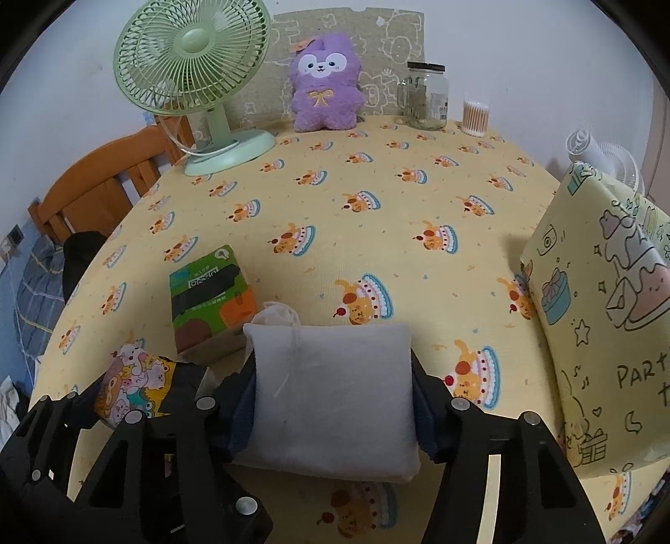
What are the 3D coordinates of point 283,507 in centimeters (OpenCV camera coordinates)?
(-2.3, 10.1, 8.6)

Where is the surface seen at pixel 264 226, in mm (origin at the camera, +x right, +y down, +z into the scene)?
(-62, -56, 222)

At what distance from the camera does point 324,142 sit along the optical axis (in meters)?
0.37

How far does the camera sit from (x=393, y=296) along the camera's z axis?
160 mm

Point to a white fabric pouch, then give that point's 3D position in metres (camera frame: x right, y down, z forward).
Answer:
(331, 402), at (-0.001, 0.041, 0.087)

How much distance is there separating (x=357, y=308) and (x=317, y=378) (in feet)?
0.23

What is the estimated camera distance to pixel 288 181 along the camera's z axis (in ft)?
0.92

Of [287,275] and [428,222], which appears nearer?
[287,275]

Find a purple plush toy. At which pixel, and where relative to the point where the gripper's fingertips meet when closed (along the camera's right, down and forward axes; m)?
(325, 88), offset (-0.015, -0.390, 0.227)

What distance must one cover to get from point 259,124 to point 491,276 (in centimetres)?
56.0

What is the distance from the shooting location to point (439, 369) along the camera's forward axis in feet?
0.41

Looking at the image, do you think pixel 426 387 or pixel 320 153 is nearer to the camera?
pixel 426 387

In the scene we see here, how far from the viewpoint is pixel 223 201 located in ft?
0.88

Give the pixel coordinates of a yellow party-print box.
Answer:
(607, 335)

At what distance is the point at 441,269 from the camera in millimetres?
171

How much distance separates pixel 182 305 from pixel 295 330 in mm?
86

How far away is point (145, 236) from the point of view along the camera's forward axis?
0.807ft

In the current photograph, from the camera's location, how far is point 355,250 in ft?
0.62

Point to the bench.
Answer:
[104,188]

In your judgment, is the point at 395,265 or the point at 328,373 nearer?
the point at 328,373

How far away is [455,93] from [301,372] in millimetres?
653

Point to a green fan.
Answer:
(189,63)
